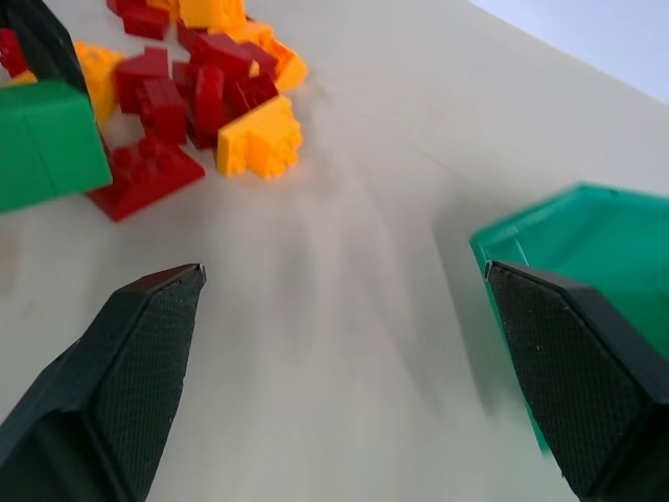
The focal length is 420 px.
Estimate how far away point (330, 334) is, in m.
0.21
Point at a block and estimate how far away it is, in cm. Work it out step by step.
Location: (150, 169)
Edges: (91, 199), (183, 151)
Span in the image = sqrt((183 - 91)^2 + (199 - 151)^2) = 104 px
True span: about 5.6 cm
Distance = focal length * true span / span in the image = 420 * 5.6 / 104 = 22.6 cm
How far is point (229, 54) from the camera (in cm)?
26.6
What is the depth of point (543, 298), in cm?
7.8
